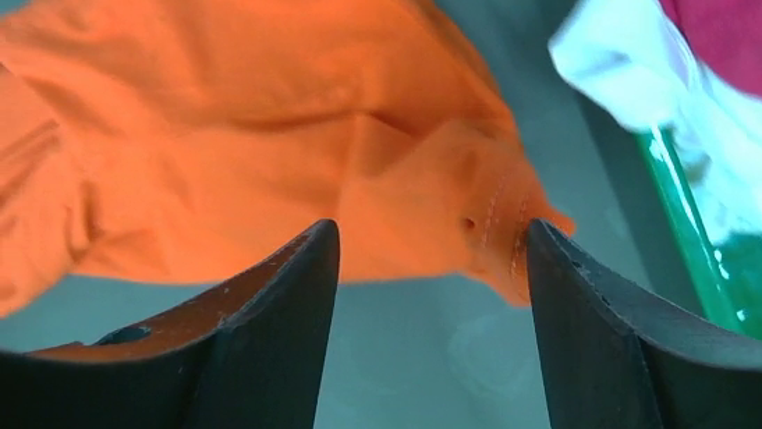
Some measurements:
> The direction from the orange t-shirt at column 220, row 84 to the green tray at column 750, row 286 in the image: down or up? Answer in JSON.
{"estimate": "down"}
> Does the green tray at column 750, row 286 have to be pushed rightward to align with the gripper, assuming the gripper remains in place? Answer in JSON.
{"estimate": false}
> From the camera's perspective, does the hand sit right or left of the orange t-shirt at column 220, row 84? Answer in JSON.
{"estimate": "right"}
